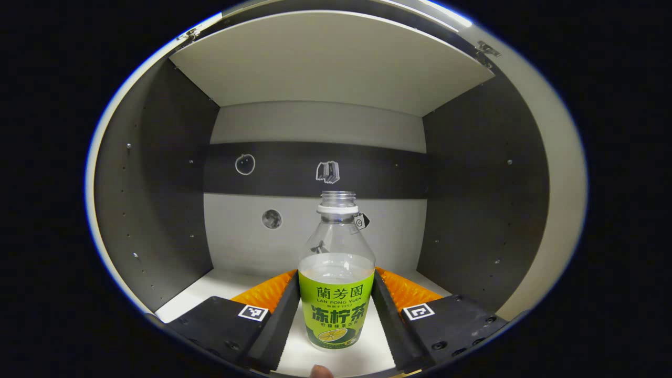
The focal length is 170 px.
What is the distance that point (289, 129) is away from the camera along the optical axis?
0.192 meters

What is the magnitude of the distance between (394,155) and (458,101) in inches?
5.22

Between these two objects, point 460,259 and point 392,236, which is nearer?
point 460,259

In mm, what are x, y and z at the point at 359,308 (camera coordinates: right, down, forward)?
(19, 107, 103)

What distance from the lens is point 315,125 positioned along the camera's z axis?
0.647ft

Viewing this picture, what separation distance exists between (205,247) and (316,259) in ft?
0.600

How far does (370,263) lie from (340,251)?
0.085ft

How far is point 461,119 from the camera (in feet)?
0.479

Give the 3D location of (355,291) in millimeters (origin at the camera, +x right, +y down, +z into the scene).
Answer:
(14, 79, 98)

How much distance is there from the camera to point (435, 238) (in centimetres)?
19.4

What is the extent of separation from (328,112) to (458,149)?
0.176 metres

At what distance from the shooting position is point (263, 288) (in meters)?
0.096

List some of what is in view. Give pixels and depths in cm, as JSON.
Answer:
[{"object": "bottle", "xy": [336, 294], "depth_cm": 9.6}]

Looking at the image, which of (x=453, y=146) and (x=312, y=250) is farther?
(x=453, y=146)

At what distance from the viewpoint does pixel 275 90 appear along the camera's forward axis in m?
0.169

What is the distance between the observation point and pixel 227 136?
17.8 centimetres

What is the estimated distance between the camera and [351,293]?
3.81 inches

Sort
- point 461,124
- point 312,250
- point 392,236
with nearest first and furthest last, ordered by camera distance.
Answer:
1. point 312,250
2. point 461,124
3. point 392,236
